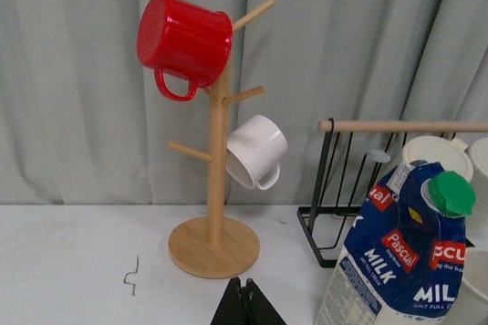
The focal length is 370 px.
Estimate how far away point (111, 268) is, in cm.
47.4
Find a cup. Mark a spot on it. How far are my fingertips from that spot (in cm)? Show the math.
Where the fingertips would meet: at (233, 281), depth ≈ 10.2 cm
Cup: at (184, 38), depth ≈ 32.2 cm
Forward = object depth − fingertip depth = 32.2 − 10.2 = 22.0 cm
Right of the fingertips ≈ -2.4 cm
Down from the fingertips ≈ -16.9 cm
Distance = √(forward² + right² + down²) = √(22.0² + (-2.4)² + (-16.9)²) = 27.8 cm
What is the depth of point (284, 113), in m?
0.499
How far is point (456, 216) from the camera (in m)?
0.245
